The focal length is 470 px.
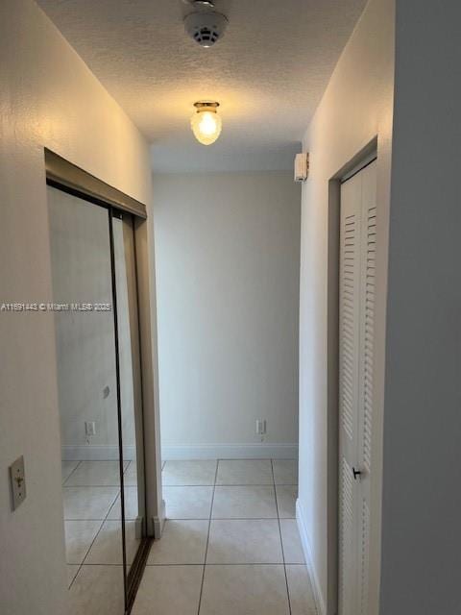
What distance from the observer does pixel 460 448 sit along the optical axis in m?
1.17

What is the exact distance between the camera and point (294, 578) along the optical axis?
8.36 ft

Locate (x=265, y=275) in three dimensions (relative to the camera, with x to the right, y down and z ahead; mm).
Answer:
(292, -268, 3875)

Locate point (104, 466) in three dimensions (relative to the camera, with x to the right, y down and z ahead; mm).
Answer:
(-549, 690, 2023)

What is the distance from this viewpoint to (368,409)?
157cm

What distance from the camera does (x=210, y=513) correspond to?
10.6ft

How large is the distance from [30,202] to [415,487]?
4.03 ft

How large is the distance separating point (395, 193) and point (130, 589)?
236 cm

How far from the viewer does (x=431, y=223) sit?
1.12 metres

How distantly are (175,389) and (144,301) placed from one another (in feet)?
4.88

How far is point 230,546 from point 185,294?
6.36 feet

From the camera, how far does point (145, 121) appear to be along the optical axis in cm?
239

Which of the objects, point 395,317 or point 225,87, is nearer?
point 395,317

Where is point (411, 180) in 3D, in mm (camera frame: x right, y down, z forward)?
(430, -302, 1106)

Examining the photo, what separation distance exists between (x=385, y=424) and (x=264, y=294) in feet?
9.02

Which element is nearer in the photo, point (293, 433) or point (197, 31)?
point (197, 31)

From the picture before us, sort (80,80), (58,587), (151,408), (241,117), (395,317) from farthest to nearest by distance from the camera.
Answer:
(151,408) → (241,117) → (80,80) → (58,587) → (395,317)

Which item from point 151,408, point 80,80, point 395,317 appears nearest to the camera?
point 395,317

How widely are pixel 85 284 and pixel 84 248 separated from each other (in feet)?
0.47

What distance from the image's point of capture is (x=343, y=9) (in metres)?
1.31

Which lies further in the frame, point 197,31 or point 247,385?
point 247,385

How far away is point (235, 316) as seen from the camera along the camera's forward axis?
3930 millimetres

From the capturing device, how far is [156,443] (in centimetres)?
286
